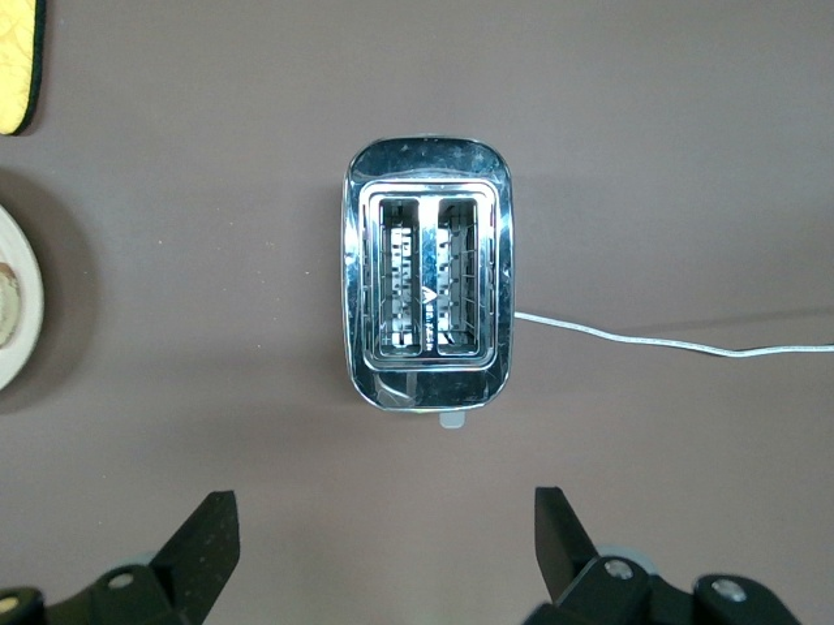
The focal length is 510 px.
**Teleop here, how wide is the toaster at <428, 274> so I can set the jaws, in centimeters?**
About 15.5 centimeters

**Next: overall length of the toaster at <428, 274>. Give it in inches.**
About 9.6 inches

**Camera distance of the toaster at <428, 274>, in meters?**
About 0.448 meters

